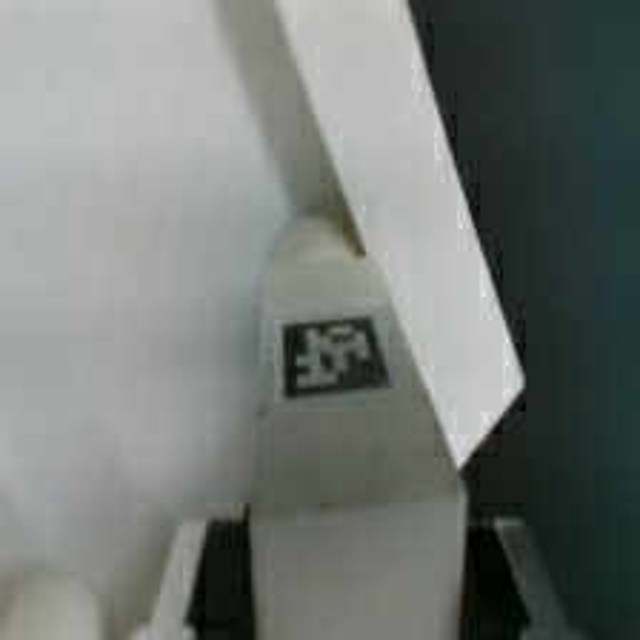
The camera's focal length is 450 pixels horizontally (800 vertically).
What's the as-the-crow-flies distance from the spot at pixel <121, 230> to the spot at pixel <72, 450>? Answer in cm. Reply in plain English. Answer: Looks like 4.7 centimetres.
does the spot at pixel <4, 481> exceed 30 centimetres in distance from the camera Answer: No
As seen in the photo, which lies farther from the camera: the spot at pixel <610, 410> or the spot at pixel <72, 450>? Reply in plain English. Answer: It's the spot at pixel <610, 410>.
Depth-wise, the spot at pixel <164, 32> or the spot at pixel <178, 518>: which comes first? Reply in plain English. Answer: the spot at pixel <164, 32>
So how far away from us is the spot at pixel <121, 230> in this picture? Answer in cm. Reply in plain English. Answer: Around 14.2 centimetres.
Can you tell how far the spot at pixel <547, 187> is from the camera? Answer in cm. Reply in plain English. Answer: I'd estimate 15.9 centimetres.
